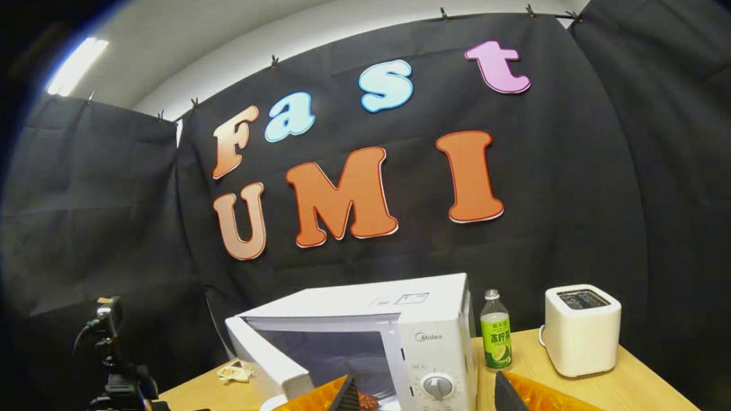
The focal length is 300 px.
Q1. please estimate depth for the white toaster located at column 582, row 329
A1. 33.6 cm

Q2. please estimate depth for the spot at column 450, row 240
A2. 83.5 cm

Q3. please estimate depth for the spot at column 234, row 218
A3. 104.0 cm

Q4. please estimate depth for the white microwave located at column 417, row 343
A4. 31.1 cm

Q5. please estimate depth for the green bottle located at column 495, row 331
A5. 46.9 cm

Q6. please estimate depth for the spot at column 196, row 148
A6. 110.2 cm

